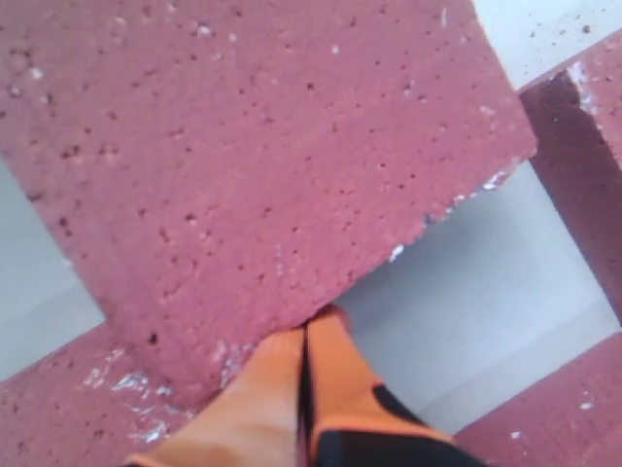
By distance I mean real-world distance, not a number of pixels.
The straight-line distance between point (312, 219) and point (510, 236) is 122 mm.
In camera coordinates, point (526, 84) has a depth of 189 mm.
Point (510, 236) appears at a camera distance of 193 mm.
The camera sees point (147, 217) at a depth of 95 mm.
